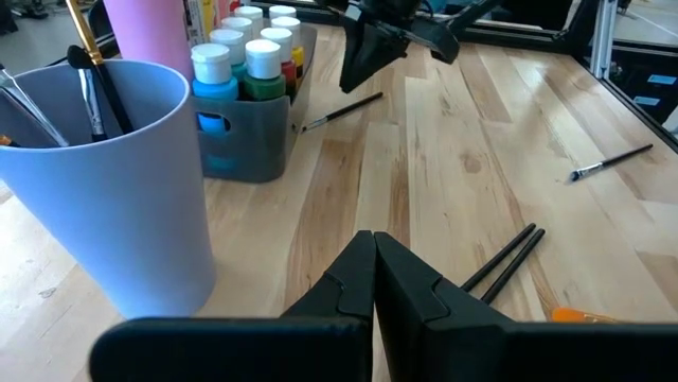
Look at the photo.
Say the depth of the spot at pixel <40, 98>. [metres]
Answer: About 0.149 metres.
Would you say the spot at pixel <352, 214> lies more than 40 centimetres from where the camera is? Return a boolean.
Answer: False
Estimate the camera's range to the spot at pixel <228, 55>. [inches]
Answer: It's roughly 10.0 inches from the lens.
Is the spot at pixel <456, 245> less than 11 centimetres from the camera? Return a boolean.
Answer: False
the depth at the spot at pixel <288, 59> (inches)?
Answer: Roughly 11.8 inches.
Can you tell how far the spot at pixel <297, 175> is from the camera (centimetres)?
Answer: 31.3 centimetres.
